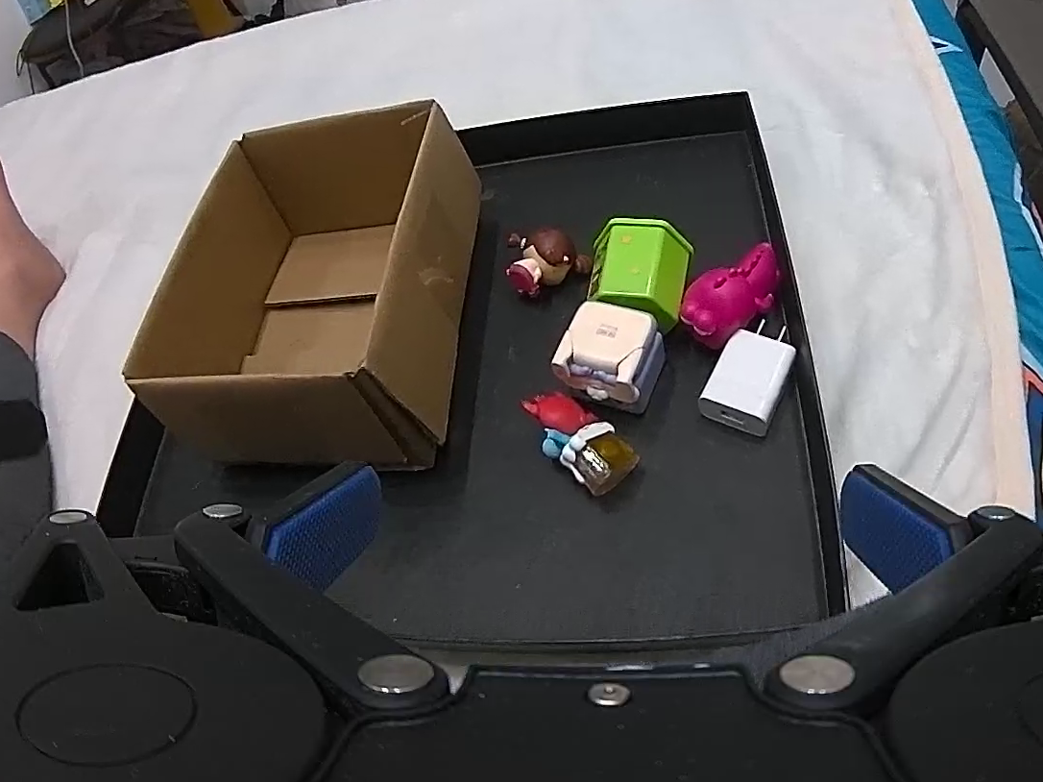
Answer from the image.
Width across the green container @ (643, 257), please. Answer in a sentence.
To fit around the green container @ (643, 257), the fingers should spread 4.7 centimetres.
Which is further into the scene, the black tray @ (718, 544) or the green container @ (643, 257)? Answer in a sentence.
In this photo, of the black tray @ (718, 544) and the green container @ (643, 257), the more distant one is the green container.
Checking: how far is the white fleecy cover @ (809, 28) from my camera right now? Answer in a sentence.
The depth of the white fleecy cover @ (809, 28) is 54.7 centimetres.
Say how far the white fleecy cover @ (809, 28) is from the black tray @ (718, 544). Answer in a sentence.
The 3D distance between the white fleecy cover @ (809, 28) and the black tray @ (718, 544) comes to 42.5 centimetres.
